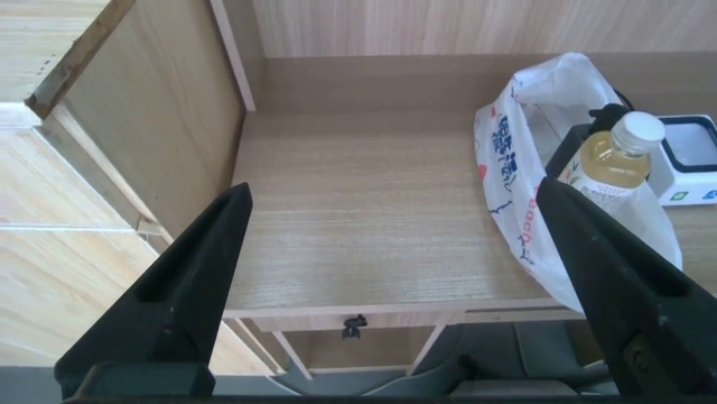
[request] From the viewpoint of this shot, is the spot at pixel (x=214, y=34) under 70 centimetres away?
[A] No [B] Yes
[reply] B
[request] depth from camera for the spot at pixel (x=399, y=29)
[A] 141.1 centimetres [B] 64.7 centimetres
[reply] B
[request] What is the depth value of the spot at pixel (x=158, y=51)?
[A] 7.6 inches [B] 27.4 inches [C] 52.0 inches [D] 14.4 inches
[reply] D
